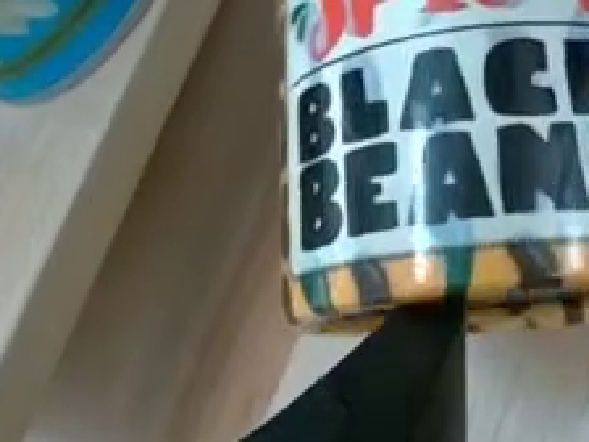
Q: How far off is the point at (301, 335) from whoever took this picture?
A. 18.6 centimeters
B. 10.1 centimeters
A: A. 18.6 centimeters
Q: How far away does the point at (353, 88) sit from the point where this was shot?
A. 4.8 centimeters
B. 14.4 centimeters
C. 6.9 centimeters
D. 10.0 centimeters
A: D. 10.0 centimeters
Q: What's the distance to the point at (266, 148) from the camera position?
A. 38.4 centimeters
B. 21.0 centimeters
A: B. 21.0 centimeters
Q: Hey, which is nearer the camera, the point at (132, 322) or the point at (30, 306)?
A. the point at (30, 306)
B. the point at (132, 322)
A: A. the point at (30, 306)
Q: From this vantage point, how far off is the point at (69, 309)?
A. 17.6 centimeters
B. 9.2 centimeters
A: A. 17.6 centimeters
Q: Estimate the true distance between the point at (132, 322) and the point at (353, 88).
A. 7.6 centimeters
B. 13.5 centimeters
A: B. 13.5 centimeters
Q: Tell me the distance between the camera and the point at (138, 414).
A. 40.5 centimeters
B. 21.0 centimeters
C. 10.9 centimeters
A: B. 21.0 centimeters
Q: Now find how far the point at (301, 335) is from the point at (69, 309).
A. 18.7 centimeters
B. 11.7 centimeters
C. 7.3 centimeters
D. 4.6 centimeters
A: D. 4.6 centimeters
